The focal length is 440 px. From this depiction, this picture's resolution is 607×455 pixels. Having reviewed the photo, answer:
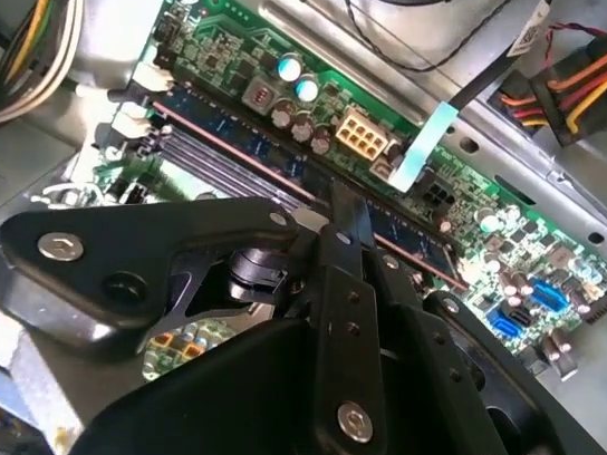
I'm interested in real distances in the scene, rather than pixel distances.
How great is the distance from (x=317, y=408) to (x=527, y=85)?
0.487 ft

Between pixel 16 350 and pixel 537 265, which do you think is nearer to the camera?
pixel 16 350

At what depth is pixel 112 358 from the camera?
2.69 inches

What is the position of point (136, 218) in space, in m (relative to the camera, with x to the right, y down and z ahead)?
(-0.032, -0.002, 0.087)

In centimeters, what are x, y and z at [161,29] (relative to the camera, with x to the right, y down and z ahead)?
(-5.1, -7.1, 16.0)

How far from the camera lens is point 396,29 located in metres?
0.171

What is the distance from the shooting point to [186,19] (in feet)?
0.525

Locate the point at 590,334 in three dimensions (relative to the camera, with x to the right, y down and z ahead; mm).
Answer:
(148, 55, 219)

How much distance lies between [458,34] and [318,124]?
0.217 ft

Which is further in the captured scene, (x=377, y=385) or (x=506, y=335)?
(x=506, y=335)

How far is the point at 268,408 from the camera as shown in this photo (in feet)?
0.222

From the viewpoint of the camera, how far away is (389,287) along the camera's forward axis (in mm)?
110

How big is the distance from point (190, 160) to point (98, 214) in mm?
104

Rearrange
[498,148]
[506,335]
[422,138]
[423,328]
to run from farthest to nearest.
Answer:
[506,335], [498,148], [422,138], [423,328]

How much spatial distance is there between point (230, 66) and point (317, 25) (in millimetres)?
37

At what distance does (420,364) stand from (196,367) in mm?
41

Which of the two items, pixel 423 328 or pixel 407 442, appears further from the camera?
pixel 423 328

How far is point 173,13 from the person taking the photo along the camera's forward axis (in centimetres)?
16.0

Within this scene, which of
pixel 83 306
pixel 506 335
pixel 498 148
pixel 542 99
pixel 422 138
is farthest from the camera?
pixel 506 335

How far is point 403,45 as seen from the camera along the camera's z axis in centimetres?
17.3

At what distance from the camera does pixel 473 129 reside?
0.609ft

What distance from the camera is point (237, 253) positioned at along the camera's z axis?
0.104 metres

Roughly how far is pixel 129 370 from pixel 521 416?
0.077 metres
